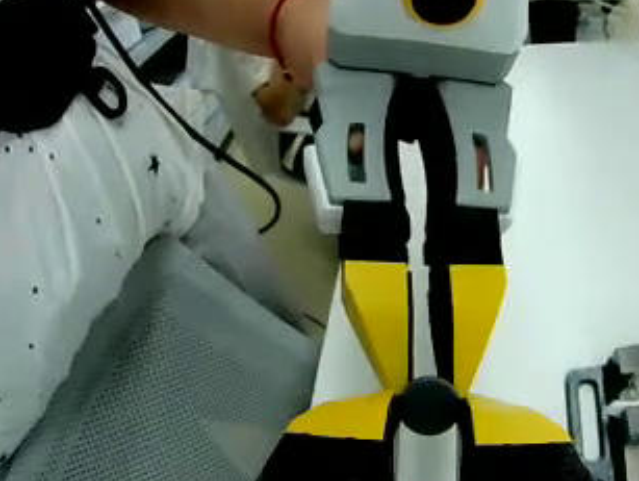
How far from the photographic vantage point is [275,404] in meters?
0.330

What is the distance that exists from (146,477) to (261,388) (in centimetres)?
11.6

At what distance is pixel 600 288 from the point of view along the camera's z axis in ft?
0.976

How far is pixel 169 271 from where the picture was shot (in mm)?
290

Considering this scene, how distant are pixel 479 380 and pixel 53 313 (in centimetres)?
27.2

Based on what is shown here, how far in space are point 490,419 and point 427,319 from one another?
0.252 m

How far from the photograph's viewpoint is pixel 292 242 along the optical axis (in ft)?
4.938

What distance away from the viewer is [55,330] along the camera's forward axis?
7.68 inches

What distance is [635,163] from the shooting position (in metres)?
0.358

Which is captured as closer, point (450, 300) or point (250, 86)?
point (450, 300)

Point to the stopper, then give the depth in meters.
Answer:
(427, 407), 0.119 meters

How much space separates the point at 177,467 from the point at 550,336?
0.283 metres

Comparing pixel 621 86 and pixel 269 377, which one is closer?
pixel 269 377

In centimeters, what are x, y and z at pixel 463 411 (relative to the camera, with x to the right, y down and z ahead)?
(3.6, 4.7, 10.9)

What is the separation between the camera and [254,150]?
109.8 centimetres

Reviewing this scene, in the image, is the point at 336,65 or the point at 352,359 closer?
the point at 336,65

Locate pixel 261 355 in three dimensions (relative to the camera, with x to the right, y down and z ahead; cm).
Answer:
(-4.7, 8.7, 33.1)

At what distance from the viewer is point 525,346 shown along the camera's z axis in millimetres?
294
